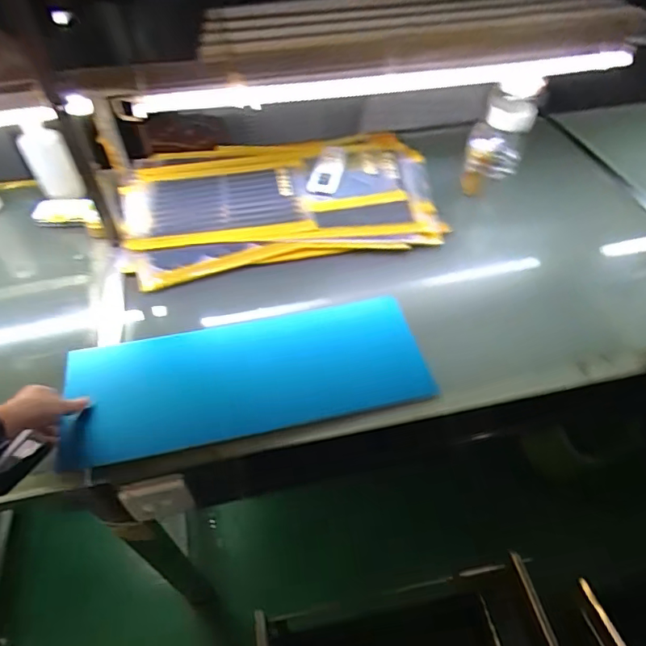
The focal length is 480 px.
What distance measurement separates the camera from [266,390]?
84.8 cm

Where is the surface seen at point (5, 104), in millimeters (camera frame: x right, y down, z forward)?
(-436, -300, 665)

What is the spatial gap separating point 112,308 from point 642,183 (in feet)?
4.655

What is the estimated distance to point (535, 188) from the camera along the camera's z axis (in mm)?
1145

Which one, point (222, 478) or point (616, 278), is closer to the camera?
point (222, 478)

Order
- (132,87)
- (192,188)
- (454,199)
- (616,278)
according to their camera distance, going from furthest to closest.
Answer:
(616,278)
(454,199)
(192,188)
(132,87)

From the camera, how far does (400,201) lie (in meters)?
1.016

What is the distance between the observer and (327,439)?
0.689m

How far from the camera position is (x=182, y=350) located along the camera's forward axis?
2.602 ft

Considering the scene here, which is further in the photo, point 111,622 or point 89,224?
point 111,622

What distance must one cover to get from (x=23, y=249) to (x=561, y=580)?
132.5cm

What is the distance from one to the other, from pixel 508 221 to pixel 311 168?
1.582ft

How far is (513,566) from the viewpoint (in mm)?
1057

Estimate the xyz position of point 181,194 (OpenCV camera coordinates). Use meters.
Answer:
(-0.295, -0.268, 1.009)

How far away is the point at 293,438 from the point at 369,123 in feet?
2.789

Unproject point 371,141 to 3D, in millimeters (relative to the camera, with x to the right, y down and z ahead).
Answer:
(115, -427, 1140)

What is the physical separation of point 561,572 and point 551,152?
93.8 centimetres

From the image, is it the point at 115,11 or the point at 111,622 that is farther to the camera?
the point at 111,622

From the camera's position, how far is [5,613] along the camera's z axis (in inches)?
44.13

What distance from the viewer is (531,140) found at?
1.071 meters

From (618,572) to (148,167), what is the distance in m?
1.316

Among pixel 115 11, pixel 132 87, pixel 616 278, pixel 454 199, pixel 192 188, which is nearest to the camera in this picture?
pixel 132 87

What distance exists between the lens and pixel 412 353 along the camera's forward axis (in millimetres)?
818
